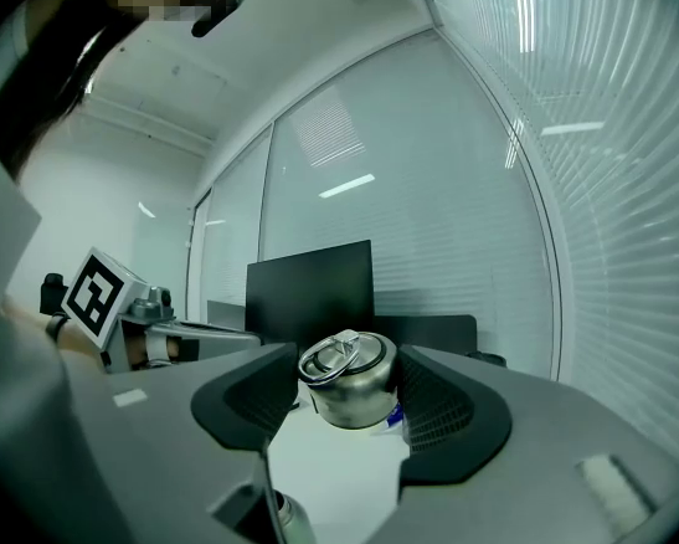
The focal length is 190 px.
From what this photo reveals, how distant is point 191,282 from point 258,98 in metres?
2.326

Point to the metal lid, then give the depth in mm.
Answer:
(366,352), 88 mm

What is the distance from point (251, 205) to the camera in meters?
1.211

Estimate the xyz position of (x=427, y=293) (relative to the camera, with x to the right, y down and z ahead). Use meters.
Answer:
(0.264, 0.069, 0.529)

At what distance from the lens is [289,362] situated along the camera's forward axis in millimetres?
88

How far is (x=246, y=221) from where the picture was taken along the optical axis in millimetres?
1227

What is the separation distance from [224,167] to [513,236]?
2.349 m

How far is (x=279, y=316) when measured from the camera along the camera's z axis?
0.658 m

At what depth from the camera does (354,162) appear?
0.714 m

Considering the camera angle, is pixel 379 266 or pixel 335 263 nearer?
pixel 335 263

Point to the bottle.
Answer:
[291, 528]

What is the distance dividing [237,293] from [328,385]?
1.352m

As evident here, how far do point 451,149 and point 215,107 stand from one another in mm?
2947

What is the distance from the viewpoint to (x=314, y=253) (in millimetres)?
588

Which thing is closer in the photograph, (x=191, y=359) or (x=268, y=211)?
(x=191, y=359)

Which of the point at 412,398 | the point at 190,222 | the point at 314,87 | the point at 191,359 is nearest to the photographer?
the point at 412,398

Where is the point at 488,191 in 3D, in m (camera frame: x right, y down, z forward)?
(0.431, -0.224, 0.418)

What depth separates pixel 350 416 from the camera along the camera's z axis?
8.2 cm

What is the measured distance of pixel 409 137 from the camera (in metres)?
0.568
